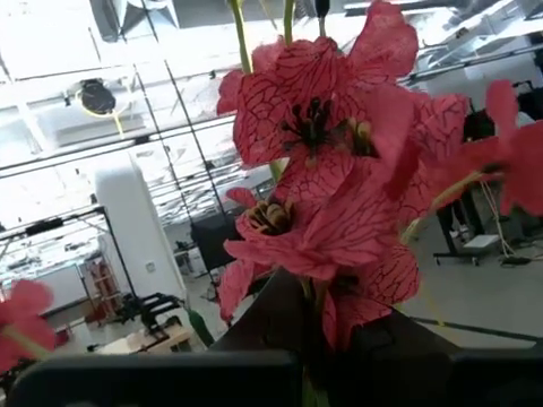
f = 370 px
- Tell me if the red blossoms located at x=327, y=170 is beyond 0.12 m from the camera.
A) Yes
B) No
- B
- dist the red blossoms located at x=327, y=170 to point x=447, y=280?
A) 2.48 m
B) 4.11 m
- B
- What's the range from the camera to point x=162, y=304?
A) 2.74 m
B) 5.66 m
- A
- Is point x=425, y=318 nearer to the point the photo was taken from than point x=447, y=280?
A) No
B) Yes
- B
